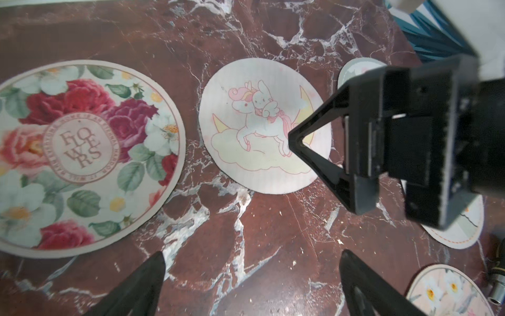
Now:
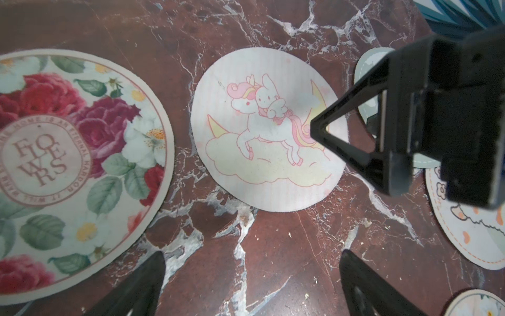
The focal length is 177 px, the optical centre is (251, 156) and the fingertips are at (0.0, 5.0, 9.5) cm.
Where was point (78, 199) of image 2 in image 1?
[110, 179]
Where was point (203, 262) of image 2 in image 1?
[209, 232]
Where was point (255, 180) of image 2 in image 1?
[252, 167]
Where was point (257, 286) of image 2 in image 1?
[253, 253]
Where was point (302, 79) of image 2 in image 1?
[292, 84]
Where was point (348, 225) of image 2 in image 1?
[330, 207]
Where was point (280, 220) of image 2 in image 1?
[272, 201]
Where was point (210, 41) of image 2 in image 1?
[214, 53]
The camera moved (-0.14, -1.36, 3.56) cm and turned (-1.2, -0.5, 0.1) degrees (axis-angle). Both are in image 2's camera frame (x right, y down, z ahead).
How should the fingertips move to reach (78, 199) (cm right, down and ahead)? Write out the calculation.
Same point in image 1: (110, 179)
Lens distortion: small
With the camera's turn undone = (110, 179) rotated by (1.2, 0.5, -0.1) degrees = (113, 175)
Disparity in x = 113 − 78 = 35 px
Pixels from centre = 113 − 251 = -138 px
Depth = (focal length × move right − pixels from centre × move ahead) / disparity = (177 × (-0.14) − (-138) × 3.56) / 35 = (-24.78 − (-491.28)) / 35 = 466.5 / 35 = 13.3 cm
Right of the camera ≈ -13.0 cm
Down from the camera ≈ 3.0 cm
Offset = (right, down, depth) − fingertips = (-13.0, 3.0, 13.3) − (0.0, 5.0, 9.5) = (-13.0, -2.0, 3.8) cm
Would the fingertips close on that exact spot? no
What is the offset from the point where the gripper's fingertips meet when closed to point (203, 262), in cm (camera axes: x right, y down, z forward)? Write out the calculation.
Same point in image 1: (209, 232)
Lens distortion: small
With the camera's turn undone = (209, 232) rotated by (1.2, 0.5, -0.1) degrees = (211, 228)
Disparity in y = 228 − 262 = -34 px
Pixels from centre = 228 − 156 = 72 px
Depth = (focal length × move down − pixels from centre × move ahead) / disparity = (177 × (-1.36) − 72 × 3.56) / (-34) = (-240.72 − 256.32) / (-34) = -497.04 / (-34) = 14.6 cm
Right of the camera ≈ -4.0 cm
Down from the camera ≈ 8.2 cm
Offset = (right, down, depth) − fingertips = (-4.0, 8.2, 14.6) − (0.0, 5.0, 9.5) = (-4.0, 3.2, 5.1) cm
Would the fingertips close on that exact spot? no
